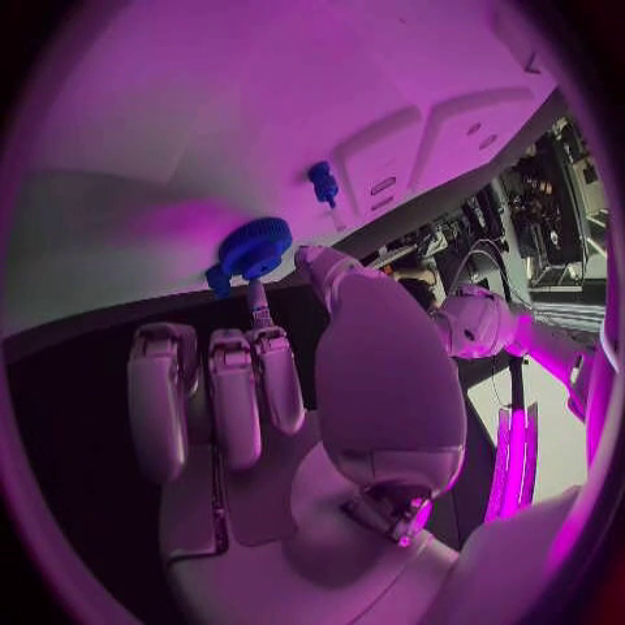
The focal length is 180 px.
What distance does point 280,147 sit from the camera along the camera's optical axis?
6.5 centimetres

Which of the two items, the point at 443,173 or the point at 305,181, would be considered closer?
the point at 305,181

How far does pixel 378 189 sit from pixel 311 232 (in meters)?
0.076

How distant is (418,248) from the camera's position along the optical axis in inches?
48.88

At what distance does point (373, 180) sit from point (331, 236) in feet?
0.353

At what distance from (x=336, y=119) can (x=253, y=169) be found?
0.141ft

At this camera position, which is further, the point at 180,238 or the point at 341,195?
the point at 341,195

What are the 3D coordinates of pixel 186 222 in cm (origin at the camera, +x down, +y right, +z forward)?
(-3.8, -6.4, 7.5)

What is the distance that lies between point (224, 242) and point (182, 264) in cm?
3.5

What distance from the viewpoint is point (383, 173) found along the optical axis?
0.353 ft

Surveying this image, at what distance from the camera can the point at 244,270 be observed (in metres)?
0.128

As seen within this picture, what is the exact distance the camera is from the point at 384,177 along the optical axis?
0.372ft

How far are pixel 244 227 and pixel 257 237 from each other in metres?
0.011

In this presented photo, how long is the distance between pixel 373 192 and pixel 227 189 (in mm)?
115

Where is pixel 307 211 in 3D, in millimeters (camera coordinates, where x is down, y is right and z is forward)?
(-65, 0, 133)

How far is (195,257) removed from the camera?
10.9 centimetres

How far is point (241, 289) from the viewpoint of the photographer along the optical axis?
27.1 centimetres

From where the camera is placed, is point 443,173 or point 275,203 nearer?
point 275,203

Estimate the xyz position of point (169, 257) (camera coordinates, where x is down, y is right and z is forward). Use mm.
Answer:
(-28, -89, 90)

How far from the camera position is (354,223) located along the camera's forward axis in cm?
20.3

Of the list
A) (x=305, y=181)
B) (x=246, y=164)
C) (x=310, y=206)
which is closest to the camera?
(x=246, y=164)

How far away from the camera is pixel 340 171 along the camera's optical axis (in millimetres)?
96

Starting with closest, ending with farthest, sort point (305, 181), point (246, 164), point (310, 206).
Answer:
point (246, 164)
point (305, 181)
point (310, 206)
